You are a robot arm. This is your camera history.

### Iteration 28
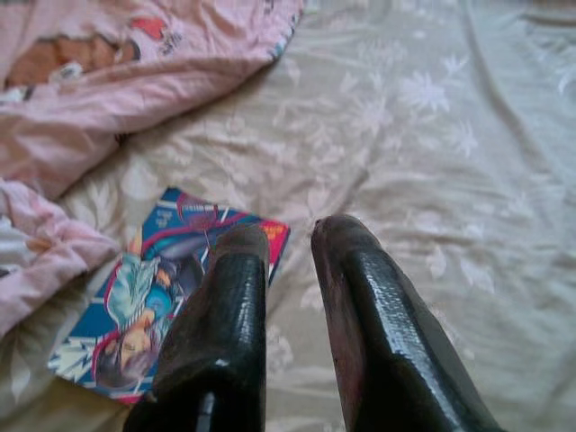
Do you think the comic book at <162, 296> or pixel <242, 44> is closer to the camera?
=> the comic book at <162, 296>

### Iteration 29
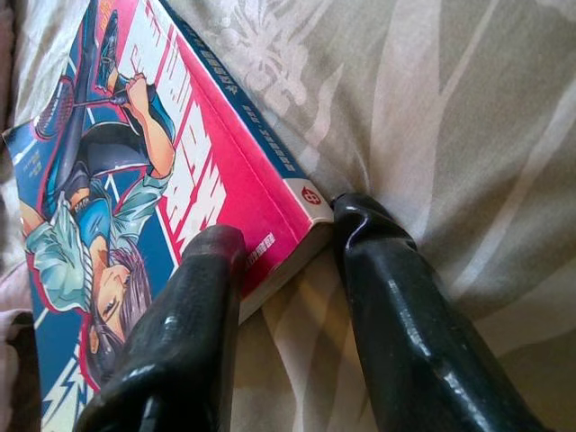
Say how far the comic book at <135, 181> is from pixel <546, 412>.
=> 14.8 cm

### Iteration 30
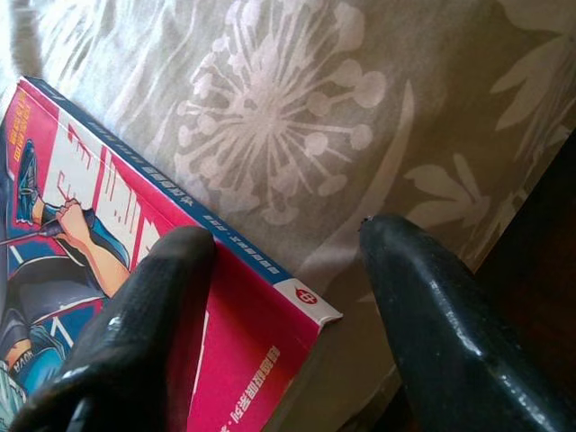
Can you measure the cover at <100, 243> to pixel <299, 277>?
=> 8.7 cm
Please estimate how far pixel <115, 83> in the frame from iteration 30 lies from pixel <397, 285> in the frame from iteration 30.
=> 16.6 cm
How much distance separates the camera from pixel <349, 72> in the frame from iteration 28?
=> 56.3 cm

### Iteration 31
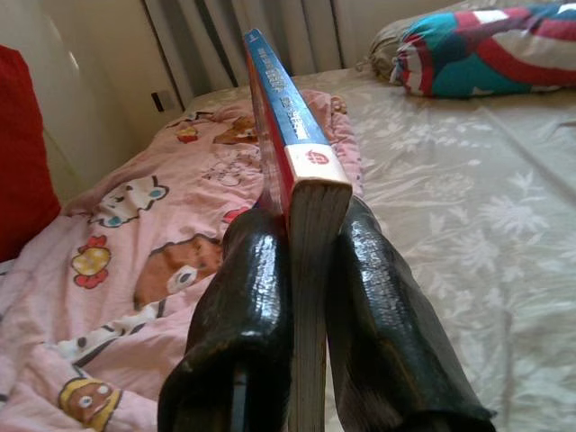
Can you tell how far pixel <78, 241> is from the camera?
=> 71.0 cm
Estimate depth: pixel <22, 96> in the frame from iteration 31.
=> 70.1 cm
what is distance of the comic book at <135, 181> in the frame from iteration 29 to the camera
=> 14.9 cm
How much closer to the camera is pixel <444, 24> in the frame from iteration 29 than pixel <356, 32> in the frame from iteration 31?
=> 122.7 cm
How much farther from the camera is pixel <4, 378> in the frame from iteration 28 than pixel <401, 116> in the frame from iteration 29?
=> 22.0 cm
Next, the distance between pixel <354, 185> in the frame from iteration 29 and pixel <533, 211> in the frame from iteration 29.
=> 4.0 cm
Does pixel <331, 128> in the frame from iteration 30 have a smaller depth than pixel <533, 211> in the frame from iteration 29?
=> no
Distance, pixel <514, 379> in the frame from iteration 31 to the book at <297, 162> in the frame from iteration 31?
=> 41.8 cm
